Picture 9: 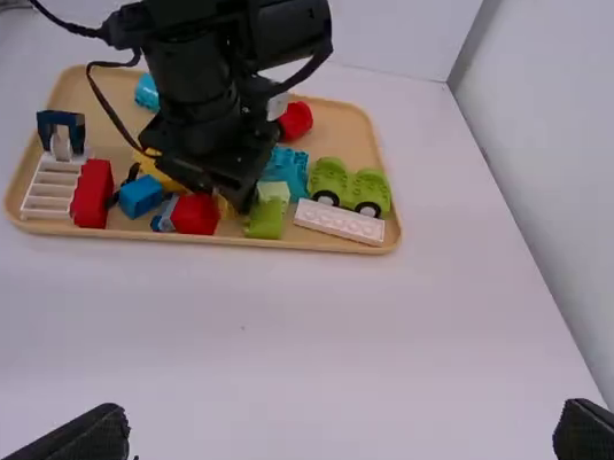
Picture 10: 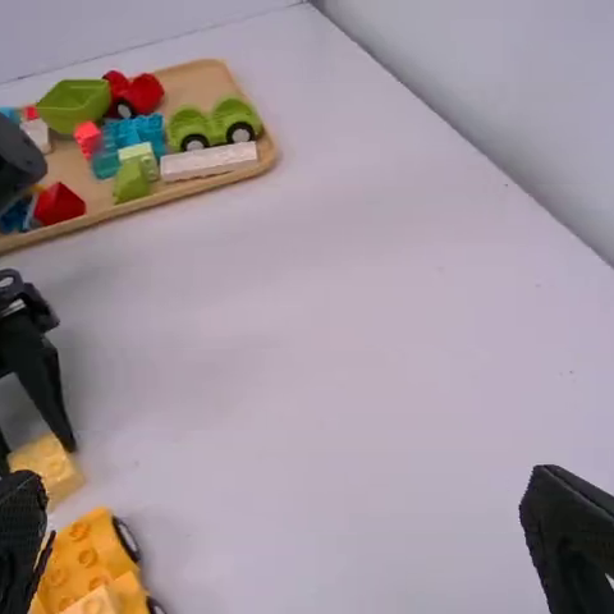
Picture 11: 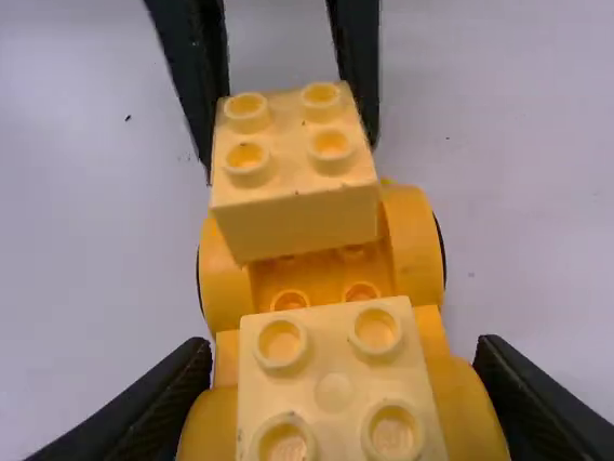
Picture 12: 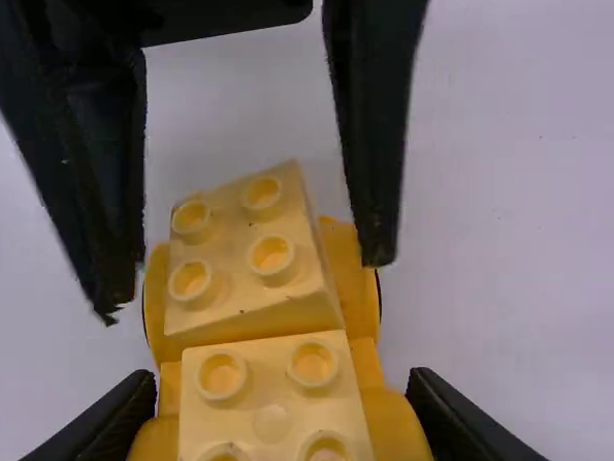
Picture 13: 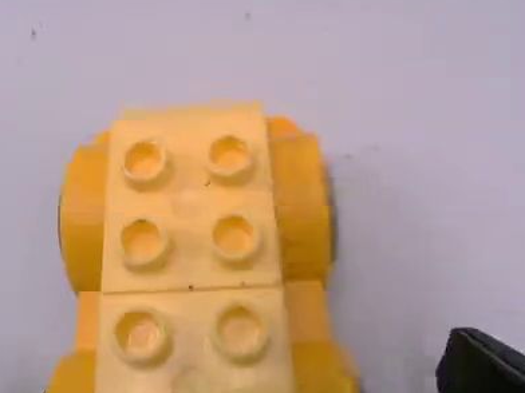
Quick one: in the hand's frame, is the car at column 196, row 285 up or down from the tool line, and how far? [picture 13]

up: 1.5 centimeters

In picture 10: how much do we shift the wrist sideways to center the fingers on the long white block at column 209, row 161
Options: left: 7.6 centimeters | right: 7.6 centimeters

left: 7.6 centimeters

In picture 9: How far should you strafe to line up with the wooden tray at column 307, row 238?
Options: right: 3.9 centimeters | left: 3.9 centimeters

left: 3.9 centimeters

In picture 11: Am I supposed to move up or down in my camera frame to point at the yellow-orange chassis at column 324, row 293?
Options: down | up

up

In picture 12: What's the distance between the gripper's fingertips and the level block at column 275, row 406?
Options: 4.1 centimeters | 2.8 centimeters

2.8 centimeters

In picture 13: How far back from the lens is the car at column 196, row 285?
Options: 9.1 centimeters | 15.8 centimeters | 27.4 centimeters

9.1 centimeters

